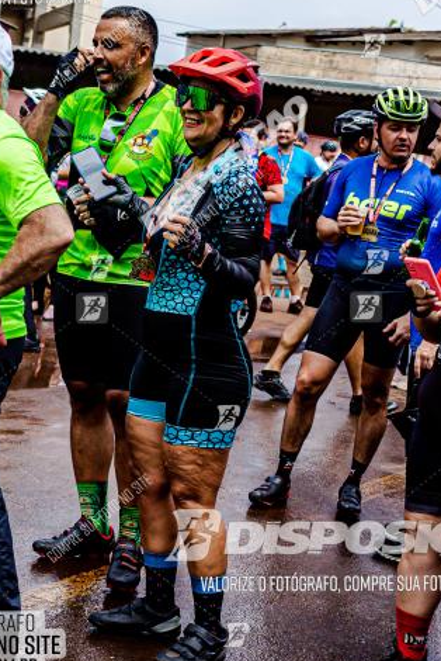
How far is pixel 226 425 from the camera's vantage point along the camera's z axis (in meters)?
4.23

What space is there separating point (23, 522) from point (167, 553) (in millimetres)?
1410

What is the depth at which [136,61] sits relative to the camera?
15.9 ft

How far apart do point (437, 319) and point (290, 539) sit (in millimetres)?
2040

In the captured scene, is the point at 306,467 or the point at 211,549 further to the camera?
the point at 306,467

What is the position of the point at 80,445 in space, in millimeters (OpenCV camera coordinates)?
(-621, 509, 5179)

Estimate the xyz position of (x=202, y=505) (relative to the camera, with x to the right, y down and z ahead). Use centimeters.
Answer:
(-6, 64, 426)

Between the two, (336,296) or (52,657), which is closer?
(52,657)

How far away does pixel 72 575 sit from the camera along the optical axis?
507 cm

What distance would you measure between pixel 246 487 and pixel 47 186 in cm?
335

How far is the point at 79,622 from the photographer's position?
15.1 ft

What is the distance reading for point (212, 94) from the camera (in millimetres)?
4136

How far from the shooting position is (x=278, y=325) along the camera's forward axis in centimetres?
1314

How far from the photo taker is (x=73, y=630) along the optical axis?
4.51 meters

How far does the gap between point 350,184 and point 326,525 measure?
6.06 ft

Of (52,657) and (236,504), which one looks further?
(236,504)

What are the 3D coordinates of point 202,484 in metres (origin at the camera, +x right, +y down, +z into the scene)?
(-0.06, 0.56, 4.25)

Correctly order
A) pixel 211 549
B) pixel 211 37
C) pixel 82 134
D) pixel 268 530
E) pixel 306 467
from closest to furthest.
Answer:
pixel 211 549
pixel 82 134
pixel 268 530
pixel 306 467
pixel 211 37

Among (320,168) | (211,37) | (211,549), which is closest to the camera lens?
(211,549)

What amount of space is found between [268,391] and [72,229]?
5.57 meters

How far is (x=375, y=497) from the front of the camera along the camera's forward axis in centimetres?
703

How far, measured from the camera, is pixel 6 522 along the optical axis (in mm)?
4133

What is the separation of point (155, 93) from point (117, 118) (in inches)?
7.5
